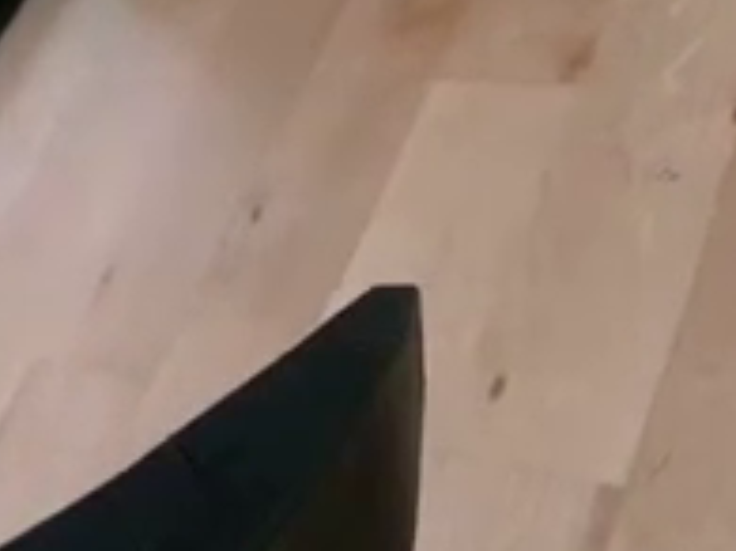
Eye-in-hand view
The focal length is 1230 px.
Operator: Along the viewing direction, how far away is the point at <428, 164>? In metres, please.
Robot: 0.324 metres.
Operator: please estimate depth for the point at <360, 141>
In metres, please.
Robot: 0.341 metres.
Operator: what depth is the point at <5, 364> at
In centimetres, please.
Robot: 37.3 centimetres.
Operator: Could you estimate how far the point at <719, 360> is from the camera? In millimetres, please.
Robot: 253 millimetres.
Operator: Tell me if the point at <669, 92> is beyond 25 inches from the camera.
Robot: No.
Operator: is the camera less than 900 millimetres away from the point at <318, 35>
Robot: Yes.
